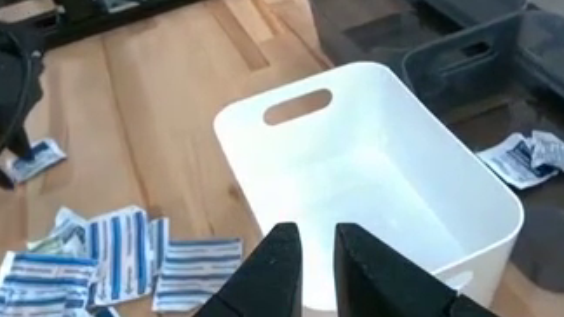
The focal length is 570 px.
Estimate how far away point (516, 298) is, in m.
0.353
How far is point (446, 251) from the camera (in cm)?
38.8
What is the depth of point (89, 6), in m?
0.717
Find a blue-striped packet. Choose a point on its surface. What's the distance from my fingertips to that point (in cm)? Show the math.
Where the fingertips would meet: at (329, 254), depth ≈ 10.9 cm
Blue-striped packet: at (117, 237), depth ≈ 44.1 cm
Forward = object depth - fingertip depth = 44.1 - 10.9 = 33.2 cm
Right of the fingertips ≈ -13.3 cm
Down from the fingertips ≈ 4.3 cm
Total distance = √(forward² + right² + down²) = √(33.2² + (-13.3)² + 4.3²) = 36.0 cm
